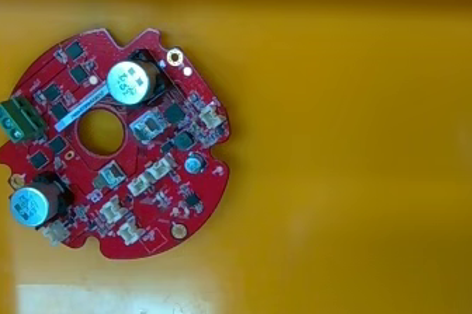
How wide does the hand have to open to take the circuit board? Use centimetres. In reality, the circuit board is 8.5 cm wide.
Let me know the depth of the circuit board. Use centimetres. Relative to the camera, the circuit board sits at a depth of 21.6 cm.
